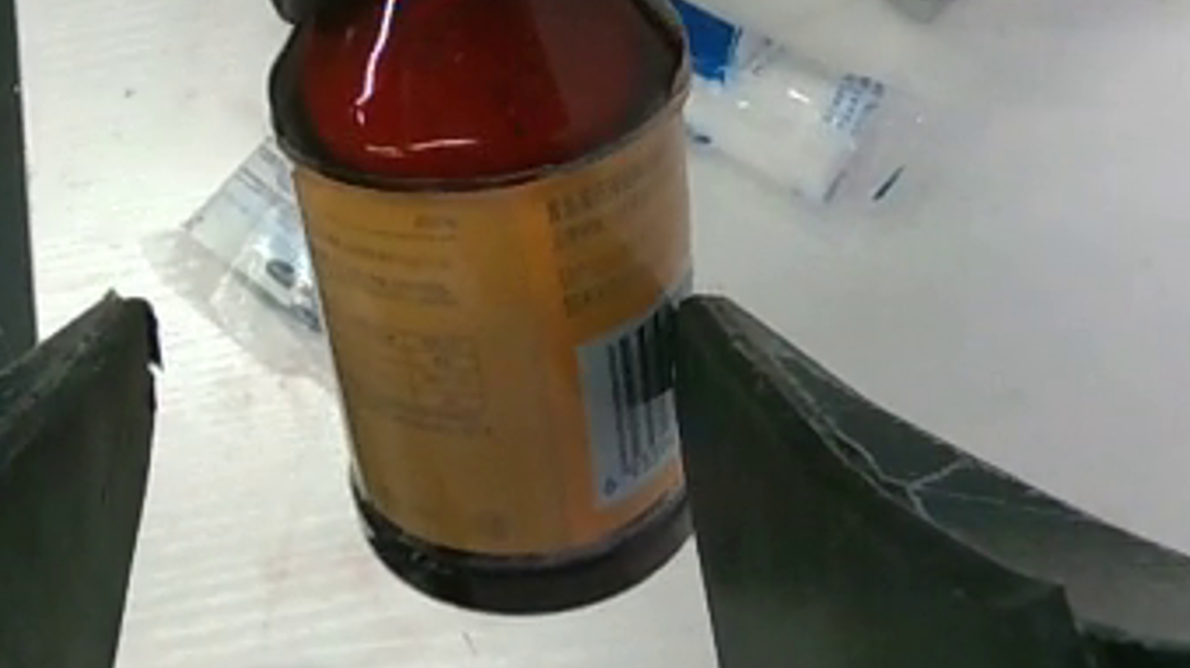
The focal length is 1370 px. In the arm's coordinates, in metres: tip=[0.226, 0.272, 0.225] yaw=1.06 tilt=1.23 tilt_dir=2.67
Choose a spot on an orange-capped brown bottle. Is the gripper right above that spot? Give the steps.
Orange-capped brown bottle: pixel (481, 92)
Spot straight below the gripper: (413, 323)
Gap right in the picture ≈ 0.011 m
Gap up in the picture ≈ 0.015 m
Picture right, in the arm's axes = (cos(yaw), sin(yaw)) = (cos(1.06), sin(1.06)) = (0.489, 0.872)
Picture up, in the arm's axes = (-sin(yaw), cos(yaw)) = (-0.872, 0.489)
Move = gap right × picture right + gap up × picture up = 0.011 × (0.489, 0.872) + 0.015 × (-0.872, 0.489) = (-0.008, 0.017) m
New position = tip + move = (0.226, 0.272) + (-0.008, 0.017) = (0.218, 0.289) m
Length of the move = √((-0.008)² + 0.017²) = 0.019 m
Lined up (within 0.02 m)? 0.019 < 0.02, so yes
